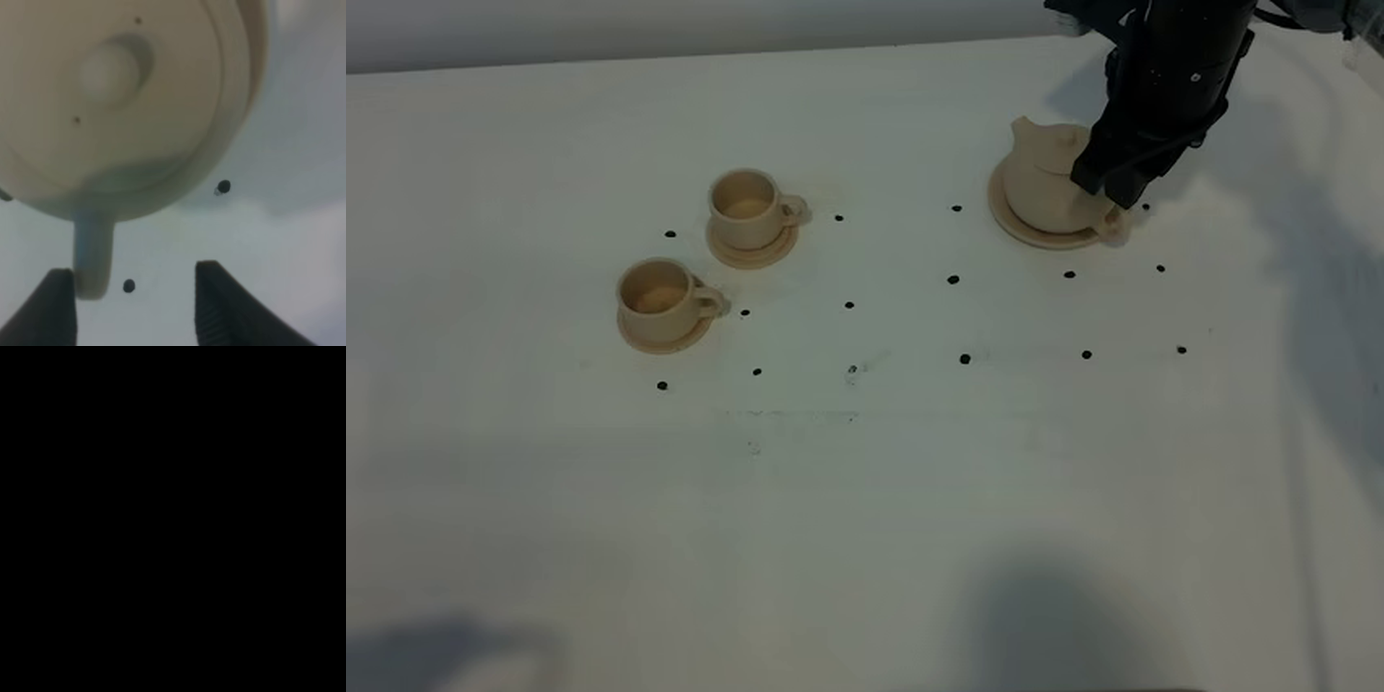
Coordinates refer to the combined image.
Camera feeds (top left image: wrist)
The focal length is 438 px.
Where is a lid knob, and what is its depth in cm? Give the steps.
Position in the image: (110, 68)
Edge pixels: (87, 97), (130, 53)
Apparent span = √((130 − 87)² + (97 − 53)²) = 62 px
Real span ≈ 2.2 cm
Distance from the camera = focal length × real span ÷ apparent span = 438 × 2.2 ÷ 62 = 15.5 cm
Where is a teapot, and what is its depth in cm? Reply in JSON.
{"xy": [101, 94], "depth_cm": 16.4}
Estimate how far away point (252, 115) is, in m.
0.18
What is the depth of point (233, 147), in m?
0.18
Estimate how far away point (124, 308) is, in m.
0.20
